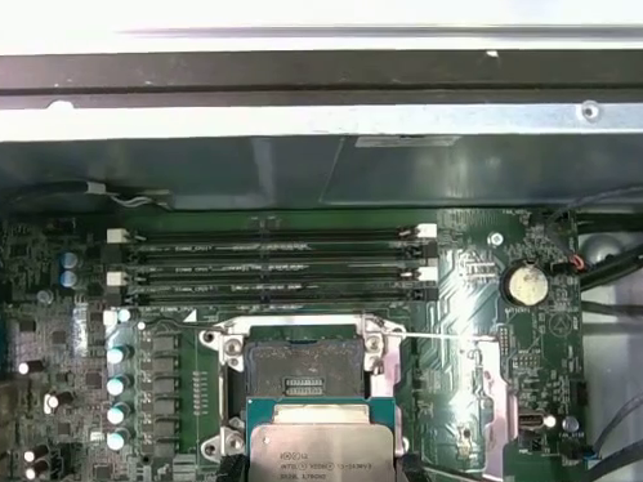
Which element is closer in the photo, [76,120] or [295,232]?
[76,120]

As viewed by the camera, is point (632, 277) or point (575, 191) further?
point (632, 277)

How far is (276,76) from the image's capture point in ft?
0.36

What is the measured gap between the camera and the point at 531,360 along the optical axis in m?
0.26

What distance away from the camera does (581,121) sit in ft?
0.38

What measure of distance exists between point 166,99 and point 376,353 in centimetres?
17.5

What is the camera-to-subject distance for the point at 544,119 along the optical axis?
4.57 inches

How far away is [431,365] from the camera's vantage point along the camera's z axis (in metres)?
0.26

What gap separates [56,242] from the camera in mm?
250

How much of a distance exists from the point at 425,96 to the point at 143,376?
0.20 m

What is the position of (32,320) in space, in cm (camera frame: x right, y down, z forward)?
(-14.5, 4.0, 24.5)

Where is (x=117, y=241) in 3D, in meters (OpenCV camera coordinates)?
(-0.095, 0.000, 0.234)

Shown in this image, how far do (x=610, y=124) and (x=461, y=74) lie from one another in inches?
1.38

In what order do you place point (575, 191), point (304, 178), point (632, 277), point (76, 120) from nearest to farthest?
point (76, 120) < point (304, 178) < point (575, 191) < point (632, 277)

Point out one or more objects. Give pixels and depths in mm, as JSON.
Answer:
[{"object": "socket", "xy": [302, 375], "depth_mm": 249}]

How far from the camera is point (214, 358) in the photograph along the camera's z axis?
0.25 metres

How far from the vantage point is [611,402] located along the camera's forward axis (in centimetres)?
27.7

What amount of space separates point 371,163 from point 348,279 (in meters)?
0.09
